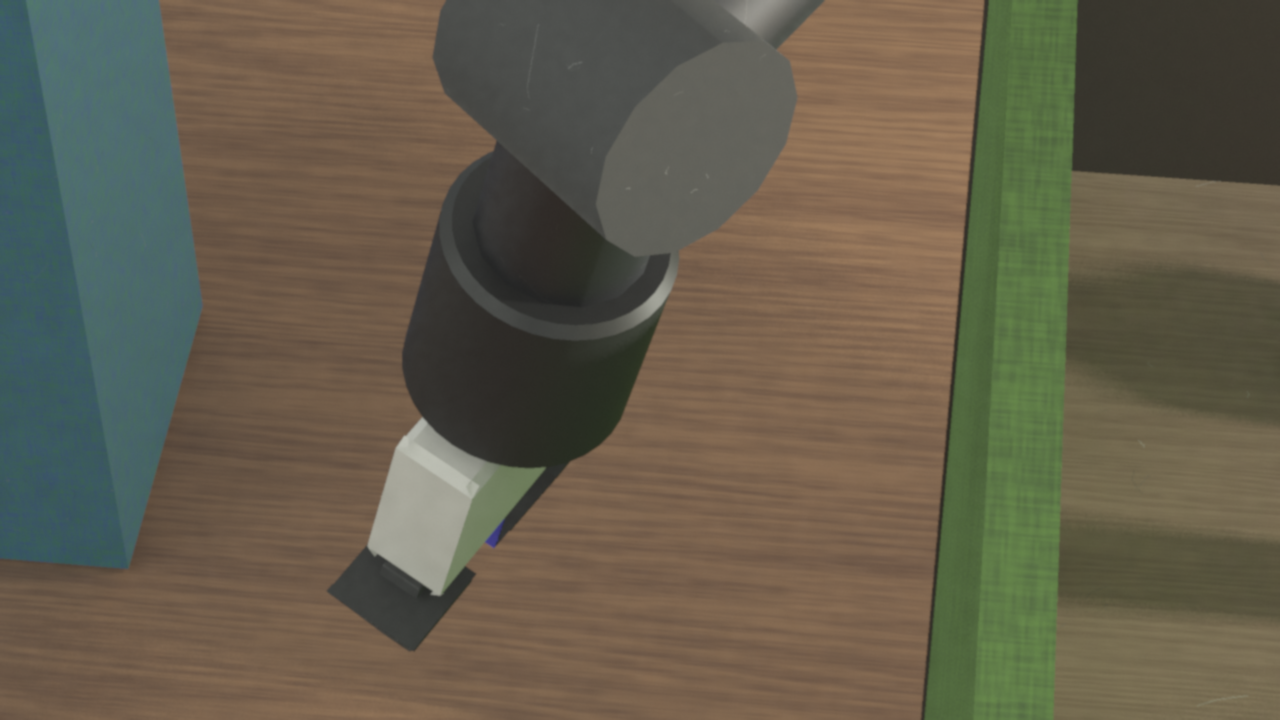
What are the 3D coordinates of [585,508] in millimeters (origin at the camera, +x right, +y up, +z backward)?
(-40, -108, -2447)

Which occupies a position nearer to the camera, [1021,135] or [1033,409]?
[1033,409]

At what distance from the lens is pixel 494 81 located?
0.869 meters

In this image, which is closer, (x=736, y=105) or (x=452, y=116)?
(x=736, y=105)

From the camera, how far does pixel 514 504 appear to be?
3.421 feet

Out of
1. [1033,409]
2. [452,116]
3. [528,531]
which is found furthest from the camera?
[452,116]

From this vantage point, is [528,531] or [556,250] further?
[528,531]

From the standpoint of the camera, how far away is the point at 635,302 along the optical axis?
36.68 inches

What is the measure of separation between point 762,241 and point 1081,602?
1248 millimetres

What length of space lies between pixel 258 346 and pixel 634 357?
1.637m

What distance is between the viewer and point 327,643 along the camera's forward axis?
236.2cm

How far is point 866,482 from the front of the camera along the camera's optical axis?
2463mm

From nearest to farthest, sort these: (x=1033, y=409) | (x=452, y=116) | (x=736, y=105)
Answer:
(x=736, y=105), (x=1033, y=409), (x=452, y=116)

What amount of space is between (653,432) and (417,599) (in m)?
1.472

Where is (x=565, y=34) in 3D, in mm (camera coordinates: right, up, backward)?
(-19, 83, -854)

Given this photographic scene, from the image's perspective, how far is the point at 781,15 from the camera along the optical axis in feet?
2.893

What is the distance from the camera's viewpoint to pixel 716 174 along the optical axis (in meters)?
0.875

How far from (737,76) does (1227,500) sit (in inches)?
25.53

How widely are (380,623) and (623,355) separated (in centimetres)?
13.5

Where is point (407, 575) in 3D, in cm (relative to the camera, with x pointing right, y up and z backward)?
(-7.1, -6.6, -102.6)

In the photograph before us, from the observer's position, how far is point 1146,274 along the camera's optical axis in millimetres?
1543

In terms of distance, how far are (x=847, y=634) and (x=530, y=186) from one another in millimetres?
1502

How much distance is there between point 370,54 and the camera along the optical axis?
9.170 ft
